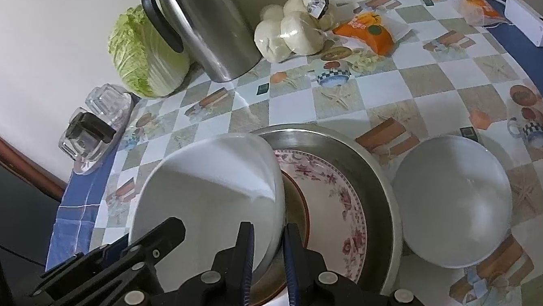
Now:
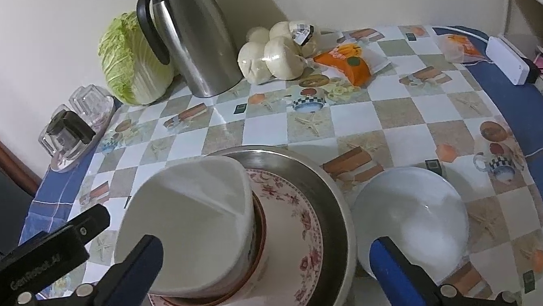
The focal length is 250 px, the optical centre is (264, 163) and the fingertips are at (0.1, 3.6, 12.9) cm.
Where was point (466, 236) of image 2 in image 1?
[509, 207]
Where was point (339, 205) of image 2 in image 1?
[380, 181]
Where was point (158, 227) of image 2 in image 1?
[178, 213]
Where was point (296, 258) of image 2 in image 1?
[337, 241]
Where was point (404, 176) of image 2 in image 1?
[442, 146]
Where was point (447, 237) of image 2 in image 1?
[490, 209]
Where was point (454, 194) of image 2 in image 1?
[495, 162]
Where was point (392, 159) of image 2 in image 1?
[427, 128]
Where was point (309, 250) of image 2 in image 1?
[352, 231]
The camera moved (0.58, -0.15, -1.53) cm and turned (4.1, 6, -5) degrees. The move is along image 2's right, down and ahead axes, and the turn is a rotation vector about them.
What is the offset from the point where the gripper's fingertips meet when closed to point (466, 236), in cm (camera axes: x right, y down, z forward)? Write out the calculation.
Same point in image 1: (509, 207)
Lens distortion: too large to triangulate
Estimated depth ≈ 15.3 cm
Right of the camera ≈ 17.1 cm
Down from the camera ≈ 6.1 cm
Offset = (right, down, depth) − fingertips = (17.1, 6.1, 15.3) − (0.1, 3.6, 12.9) = (17.0, 2.5, 2.4) cm
Would the fingertips close on that exact spot? no
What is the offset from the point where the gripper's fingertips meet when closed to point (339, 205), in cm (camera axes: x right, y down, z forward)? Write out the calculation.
Same point in image 1: (380, 181)
Lens distortion: small
With the camera's turn undone = (380, 181) rotated by (-4.1, -6, 5) degrees = (348, 207)
Shift in x = 348 − 339 = 9 px, too small to triangulate
Estimated depth ≈ 20.3 cm
Right of the camera ≈ 6.4 cm
Down from the camera ≈ 3.6 cm
Offset = (right, down, depth) − fingertips = (6.4, 3.6, 20.3) − (0.1, 3.6, 12.9) = (6.3, 0.0, 7.4) cm
Would the fingertips close on that exact spot? no
